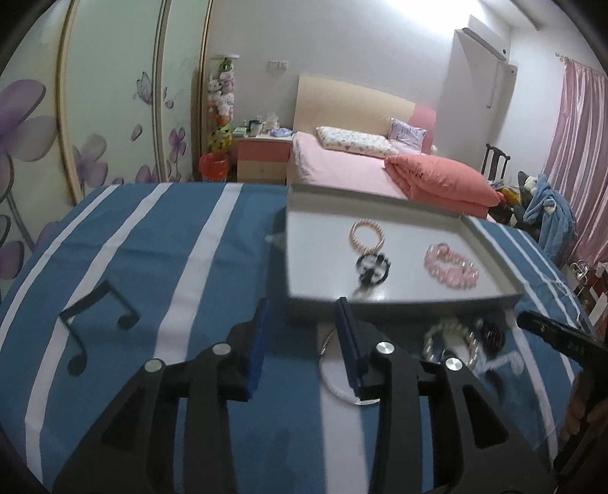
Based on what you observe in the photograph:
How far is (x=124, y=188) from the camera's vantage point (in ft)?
1.087

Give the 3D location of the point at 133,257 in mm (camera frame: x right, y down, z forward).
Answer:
(-192, 11, 213)

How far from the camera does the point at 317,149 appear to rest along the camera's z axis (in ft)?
5.387

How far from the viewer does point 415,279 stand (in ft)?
0.826

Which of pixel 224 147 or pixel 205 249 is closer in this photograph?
pixel 205 249

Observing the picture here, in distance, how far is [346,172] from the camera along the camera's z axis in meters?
1.364

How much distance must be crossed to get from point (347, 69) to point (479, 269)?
85.33 inches

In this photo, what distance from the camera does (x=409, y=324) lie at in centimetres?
20.0

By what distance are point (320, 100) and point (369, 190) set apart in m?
1.182

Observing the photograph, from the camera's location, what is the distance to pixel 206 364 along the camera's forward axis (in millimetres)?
65

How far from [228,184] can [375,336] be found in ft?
1.166

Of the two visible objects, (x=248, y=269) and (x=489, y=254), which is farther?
(x=489, y=254)

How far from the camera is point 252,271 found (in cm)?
22.9

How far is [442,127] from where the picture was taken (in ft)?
6.667

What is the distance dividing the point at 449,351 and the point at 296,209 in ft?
0.863

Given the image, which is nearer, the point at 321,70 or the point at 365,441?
the point at 365,441

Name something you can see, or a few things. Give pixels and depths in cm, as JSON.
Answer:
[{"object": "grey tray", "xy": [405, 234], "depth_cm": 32.6}]

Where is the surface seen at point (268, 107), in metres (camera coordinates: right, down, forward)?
(-0.315, -1.276, 1.839)
